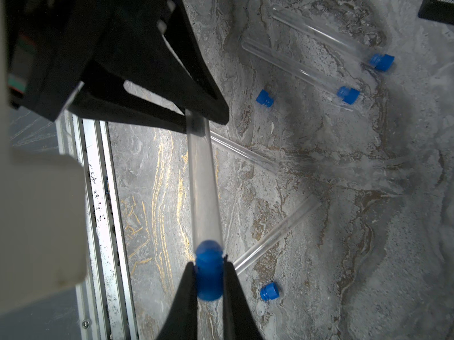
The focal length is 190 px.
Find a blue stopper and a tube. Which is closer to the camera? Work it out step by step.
Blue stopper: pixel (209, 262), depth ≈ 8.7 cm
Tube: pixel (309, 74), depth ≈ 24.9 cm
Compare the depths: 8.7 < 24.9
Answer: blue stopper
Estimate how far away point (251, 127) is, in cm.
25.7
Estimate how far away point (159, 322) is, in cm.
26.1
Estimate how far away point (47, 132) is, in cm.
30.5
